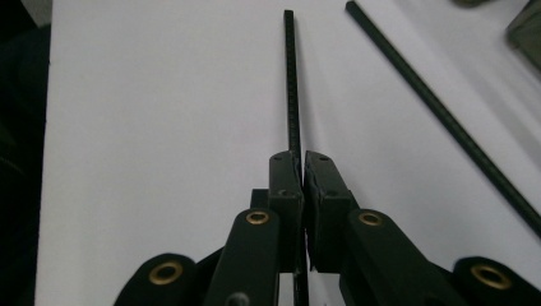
Measure how far the black chopstick at pixel column 291, row 83 and pixel column 522, row 253 are from each other. (in meters) Just the number.
0.13
Measure how far pixel column 331, row 225 and pixel column 486, row 240 are from each other. (in meters) Just the number.
0.09
Measure how far pixel column 134, row 129 and pixel column 68, row 203 are from each other. (in meters) Just the number.
0.05
Measure how far pixel column 199, row 68 and pixel column 525, row 180 are from each other. (in meters) Just the number.
0.18
In this photo, does the black chopstick at pixel column 291, row 83 lie less than 0.2 m from the point the shot was taken from?
Yep.
